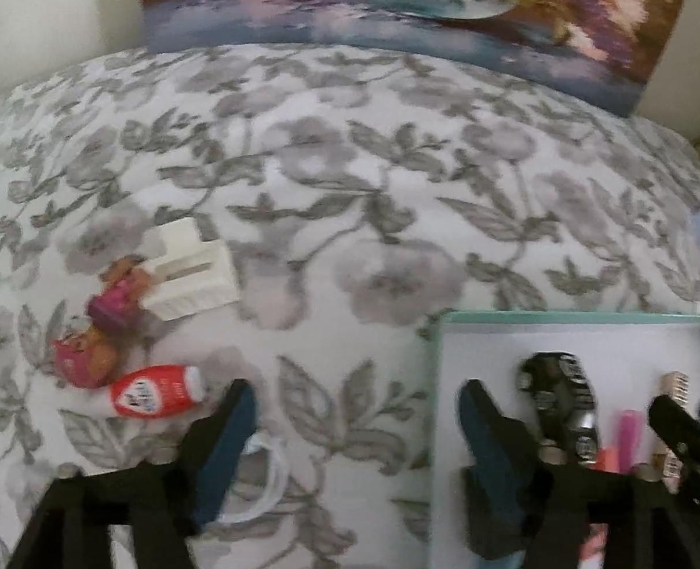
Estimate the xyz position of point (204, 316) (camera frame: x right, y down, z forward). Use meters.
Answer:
(-0.086, 0.018, 0.197)

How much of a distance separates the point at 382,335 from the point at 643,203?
29.8cm

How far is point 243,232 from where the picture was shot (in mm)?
217

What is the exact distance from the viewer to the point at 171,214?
0.221 m

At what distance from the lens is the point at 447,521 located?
0.510 ft

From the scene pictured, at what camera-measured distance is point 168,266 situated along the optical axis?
181 mm

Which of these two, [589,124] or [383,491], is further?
[589,124]

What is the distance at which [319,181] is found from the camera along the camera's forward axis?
235mm

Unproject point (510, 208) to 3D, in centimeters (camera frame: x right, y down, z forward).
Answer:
(11.6, -5.5, 23.7)

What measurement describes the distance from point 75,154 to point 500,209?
0.375 m

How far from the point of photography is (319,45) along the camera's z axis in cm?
31.0

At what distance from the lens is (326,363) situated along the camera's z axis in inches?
7.48

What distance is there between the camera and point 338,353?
0.632ft

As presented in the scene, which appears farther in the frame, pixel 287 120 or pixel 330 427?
pixel 287 120

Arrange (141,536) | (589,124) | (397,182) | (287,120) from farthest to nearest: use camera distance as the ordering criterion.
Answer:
(589,124)
(287,120)
(397,182)
(141,536)

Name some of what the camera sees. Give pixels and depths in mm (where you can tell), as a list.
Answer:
- floral bench (332, 174): 238 mm
- black toy car (562, 401): 151 mm
- white clip (190, 272): 178 mm
- white ring (269, 481)
- teal-rimmed tray (576, 319): 182 mm

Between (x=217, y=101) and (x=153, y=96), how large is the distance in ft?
0.262

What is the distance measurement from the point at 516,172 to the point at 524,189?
1.7cm
